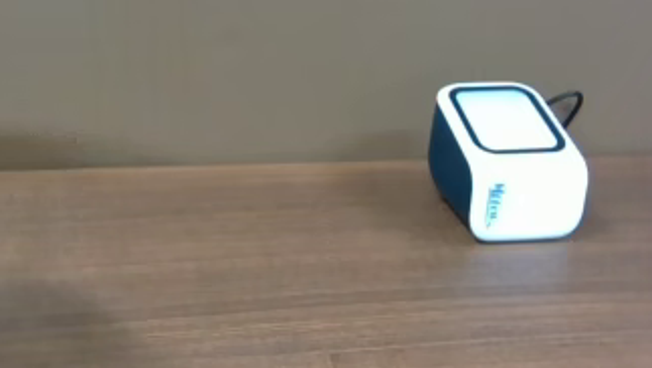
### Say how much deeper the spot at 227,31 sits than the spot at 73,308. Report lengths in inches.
6.9 inches

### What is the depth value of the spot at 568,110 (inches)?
26.6 inches

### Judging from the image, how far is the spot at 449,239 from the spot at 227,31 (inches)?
10.1 inches

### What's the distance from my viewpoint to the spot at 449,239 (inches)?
20.6 inches

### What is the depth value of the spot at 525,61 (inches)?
25.4 inches

